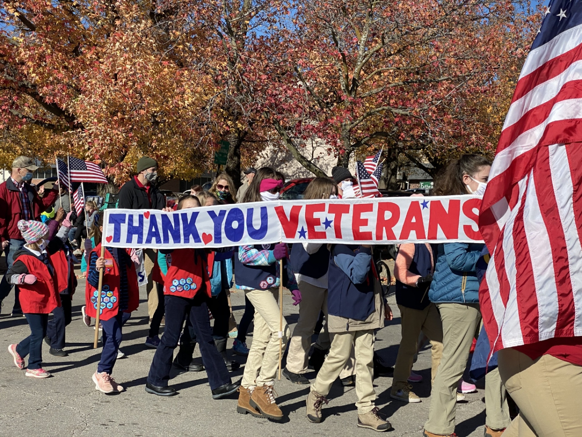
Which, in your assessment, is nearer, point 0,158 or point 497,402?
point 497,402

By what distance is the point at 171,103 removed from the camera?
1516 centimetres

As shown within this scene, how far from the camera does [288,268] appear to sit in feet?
20.6

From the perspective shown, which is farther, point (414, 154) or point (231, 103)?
point (414, 154)

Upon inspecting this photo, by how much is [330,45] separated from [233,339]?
27.4ft

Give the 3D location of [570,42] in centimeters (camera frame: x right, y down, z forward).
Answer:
(106, -66, 241)

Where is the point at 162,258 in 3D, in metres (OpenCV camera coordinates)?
(-1.15, 0.35, 5.68)

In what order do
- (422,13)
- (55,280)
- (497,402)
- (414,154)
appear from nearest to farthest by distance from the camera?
(497,402) < (55,280) < (422,13) < (414,154)

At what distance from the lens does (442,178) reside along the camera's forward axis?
4758mm

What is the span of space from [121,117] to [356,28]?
19.3ft

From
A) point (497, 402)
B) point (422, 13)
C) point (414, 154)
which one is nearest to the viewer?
point (497, 402)

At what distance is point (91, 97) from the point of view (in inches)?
581

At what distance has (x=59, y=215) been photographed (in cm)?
761

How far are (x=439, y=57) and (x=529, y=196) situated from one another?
12.4m

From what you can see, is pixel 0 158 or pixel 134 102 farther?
pixel 0 158

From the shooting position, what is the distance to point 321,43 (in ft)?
46.5

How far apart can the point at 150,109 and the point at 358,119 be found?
5.10 metres

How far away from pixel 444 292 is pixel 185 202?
2.44 meters

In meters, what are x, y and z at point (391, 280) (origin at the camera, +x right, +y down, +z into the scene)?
(1.95, 1.21, 12.38)

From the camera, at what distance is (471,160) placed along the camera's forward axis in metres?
4.46

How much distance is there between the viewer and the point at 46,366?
6.34 meters

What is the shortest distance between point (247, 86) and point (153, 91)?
103 inches

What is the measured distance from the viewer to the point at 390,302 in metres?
10.5
